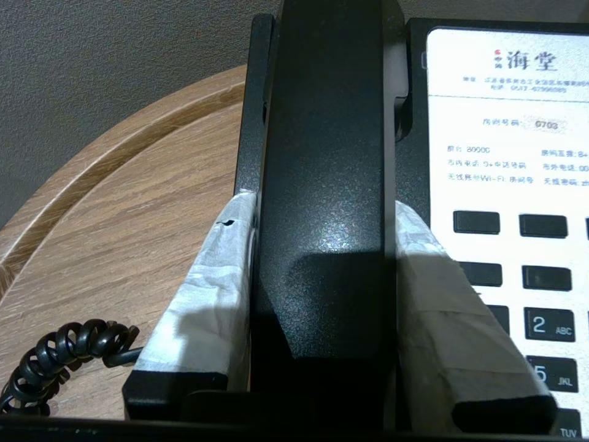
How far back from the lens is pixel (497, 271)?

148 mm.

distance camera pixel (22, 240)

187 mm.

For this image, is the camera closer to pixel (393, 273) or not, when compared with the keypad near (556, 295)? Reply YES or NO.

YES.

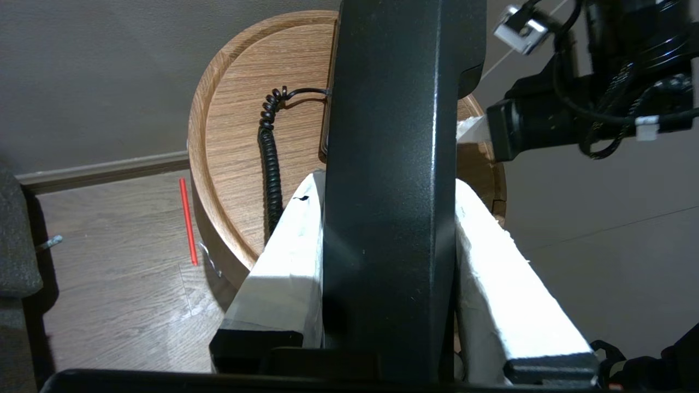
How far back from the lens is pixel (560, 112)?

311 mm.

distance camera pixel (112, 173)

885 mm.

For this image, is the camera closer to pixel (679, 96) or not, when compared with pixel (378, 153)? Reply YES or NO.

NO.

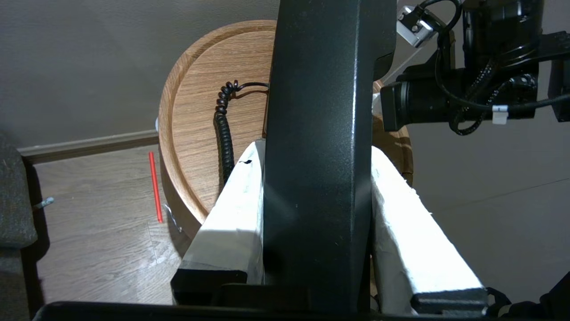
How far back from the lens is the red stick near (155, 187)?

948 mm.

distance camera pixel (476, 40)

286 mm.

For this image, is the camera closer to pixel (462, 105) or not, when compared with pixel (25, 236)? Reply YES or NO.

YES.

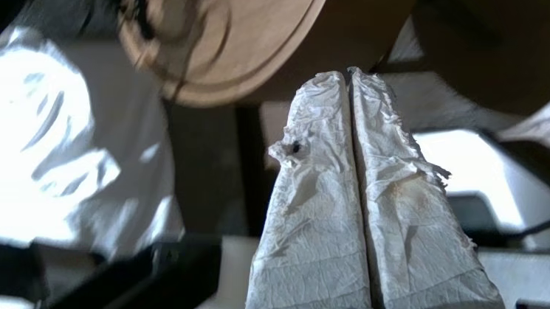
How far back from the lens is pixel (215, 166)?

1129 mm.

distance camera pixel (223, 289)

405 mm.

For this image, is the camera closer to pixel (200, 39) or not, when compared with pixel (139, 285)? Reply YES or NO.

NO.

